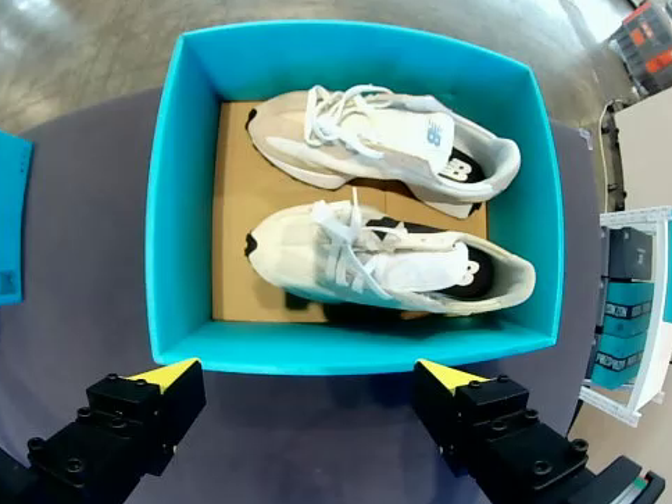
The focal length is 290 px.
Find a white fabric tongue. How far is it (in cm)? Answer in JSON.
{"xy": [403, 271], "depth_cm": 23.5}
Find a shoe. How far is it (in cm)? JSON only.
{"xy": [325, 138], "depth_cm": 24.4}
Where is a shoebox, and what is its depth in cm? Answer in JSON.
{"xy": [245, 61], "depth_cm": 25.2}
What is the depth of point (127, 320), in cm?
34.1
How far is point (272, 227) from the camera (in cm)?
27.8
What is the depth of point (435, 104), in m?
0.225
